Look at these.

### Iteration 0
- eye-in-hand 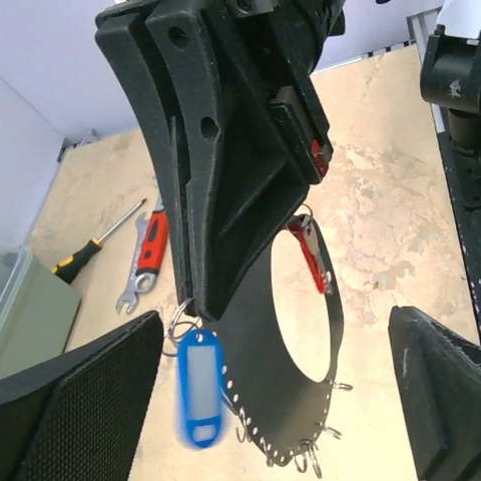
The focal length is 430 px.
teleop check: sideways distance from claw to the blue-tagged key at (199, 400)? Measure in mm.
37 millimeters to the left
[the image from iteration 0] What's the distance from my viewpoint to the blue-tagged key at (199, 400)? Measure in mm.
182 millimeters

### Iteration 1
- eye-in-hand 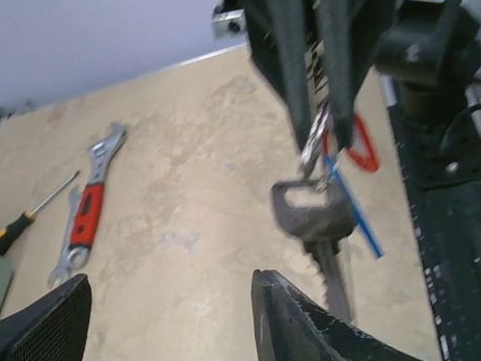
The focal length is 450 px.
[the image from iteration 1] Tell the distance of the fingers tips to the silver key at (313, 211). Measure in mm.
49 millimeters
